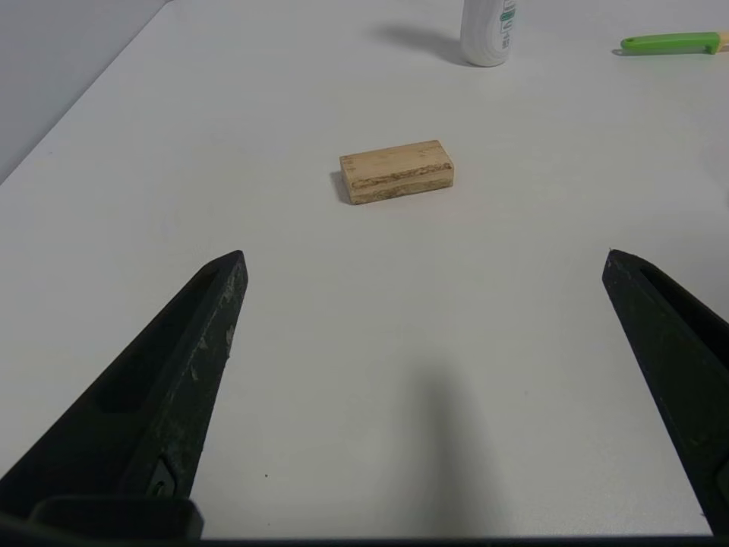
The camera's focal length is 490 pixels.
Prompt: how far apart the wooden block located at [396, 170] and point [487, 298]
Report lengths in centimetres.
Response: around 11 centimetres

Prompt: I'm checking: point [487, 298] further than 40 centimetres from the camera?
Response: no

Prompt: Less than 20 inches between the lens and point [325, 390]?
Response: yes

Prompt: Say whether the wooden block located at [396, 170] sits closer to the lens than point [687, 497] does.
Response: no

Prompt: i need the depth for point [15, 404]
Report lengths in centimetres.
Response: around 25 centimetres

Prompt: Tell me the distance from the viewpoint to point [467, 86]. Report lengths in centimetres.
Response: around 43 centimetres

